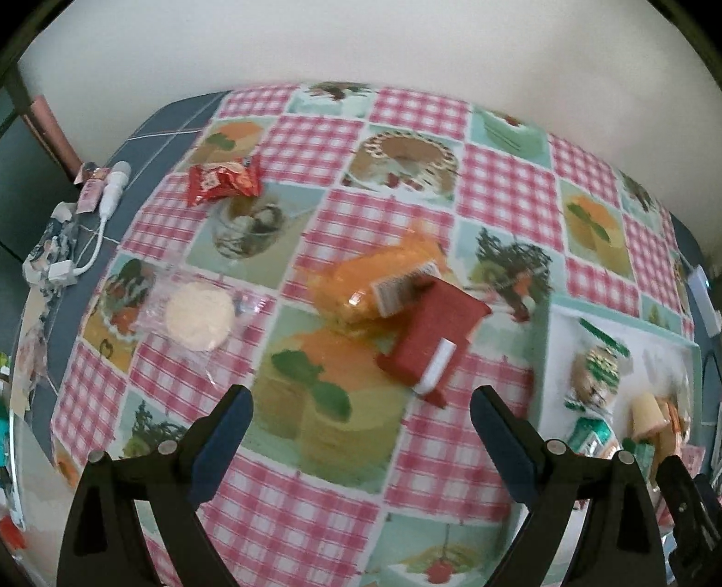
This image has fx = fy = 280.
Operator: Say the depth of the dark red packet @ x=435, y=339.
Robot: The distance from the camera to the dark red packet @ x=435, y=339 is 16.4 cm.
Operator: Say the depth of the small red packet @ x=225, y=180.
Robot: The distance from the camera to the small red packet @ x=225, y=180 is 24.2 cm.
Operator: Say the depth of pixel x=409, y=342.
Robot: The distance from the camera to pixel x=409, y=342 is 16.5 cm.
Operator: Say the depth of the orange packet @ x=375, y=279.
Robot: The distance from the camera to the orange packet @ x=375, y=279 is 18.1 cm.
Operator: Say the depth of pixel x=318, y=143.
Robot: The distance from the camera to pixel x=318, y=143 is 30.2 cm.
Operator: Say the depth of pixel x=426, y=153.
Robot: The distance from the camera to pixel x=426, y=153 is 28.6 cm.
